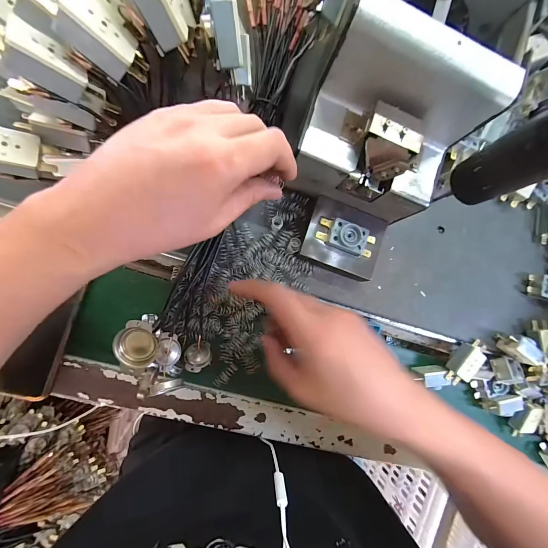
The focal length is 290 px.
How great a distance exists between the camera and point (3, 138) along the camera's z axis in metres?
0.216

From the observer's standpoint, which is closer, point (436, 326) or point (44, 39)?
point (44, 39)

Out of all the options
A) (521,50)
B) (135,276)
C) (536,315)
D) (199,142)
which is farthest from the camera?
(536,315)

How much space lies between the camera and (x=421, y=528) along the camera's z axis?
51.6 cm

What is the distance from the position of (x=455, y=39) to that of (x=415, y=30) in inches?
1.10

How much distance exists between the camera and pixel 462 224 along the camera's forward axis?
346 millimetres

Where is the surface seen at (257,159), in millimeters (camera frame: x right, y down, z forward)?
(-9, -65, 170)

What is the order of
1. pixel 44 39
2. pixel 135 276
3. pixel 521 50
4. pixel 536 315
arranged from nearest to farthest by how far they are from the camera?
pixel 44 39 → pixel 521 50 → pixel 135 276 → pixel 536 315

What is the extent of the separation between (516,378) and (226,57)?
440 mm

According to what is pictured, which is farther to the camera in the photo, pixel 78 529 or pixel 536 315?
pixel 536 315

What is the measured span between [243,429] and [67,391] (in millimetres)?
184

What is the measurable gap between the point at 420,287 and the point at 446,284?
34 mm

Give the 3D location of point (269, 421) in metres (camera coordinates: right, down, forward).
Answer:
(-0.004, 0.169, 0.331)

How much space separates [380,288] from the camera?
1.076 ft

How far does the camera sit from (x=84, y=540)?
18.4cm

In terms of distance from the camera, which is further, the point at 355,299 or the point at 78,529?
the point at 355,299

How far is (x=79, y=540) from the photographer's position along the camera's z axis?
7.18 inches

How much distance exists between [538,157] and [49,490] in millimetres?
718

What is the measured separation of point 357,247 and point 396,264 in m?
0.072

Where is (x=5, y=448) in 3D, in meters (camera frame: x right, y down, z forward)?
(-0.471, 0.307, 0.522)

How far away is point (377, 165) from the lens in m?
0.241

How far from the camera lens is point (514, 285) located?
35.8 centimetres

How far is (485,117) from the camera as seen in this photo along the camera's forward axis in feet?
0.713
